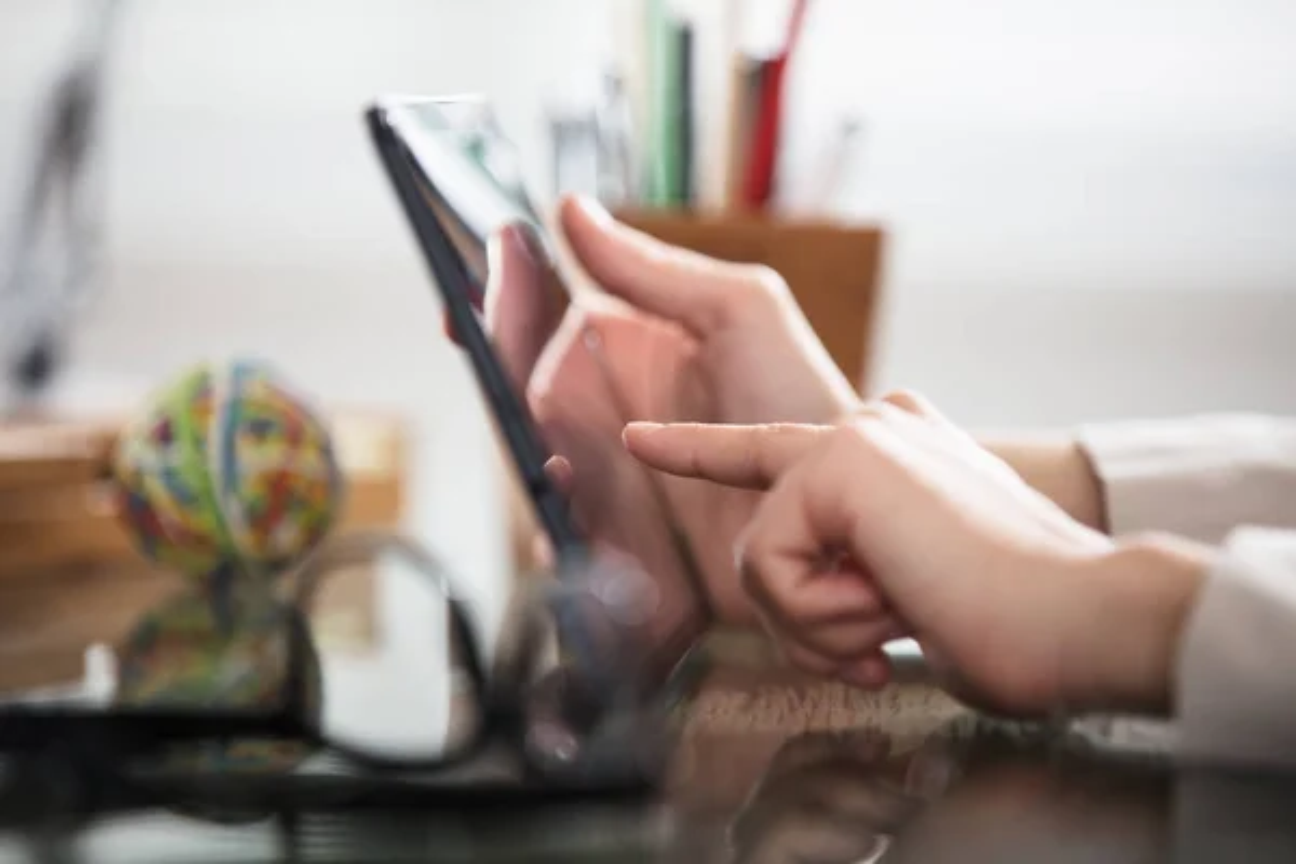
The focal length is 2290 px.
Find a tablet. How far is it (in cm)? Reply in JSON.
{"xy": [640, 547], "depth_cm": 82.2}
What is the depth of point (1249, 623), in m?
0.604
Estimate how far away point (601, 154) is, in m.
1.118
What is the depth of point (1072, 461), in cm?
80.5
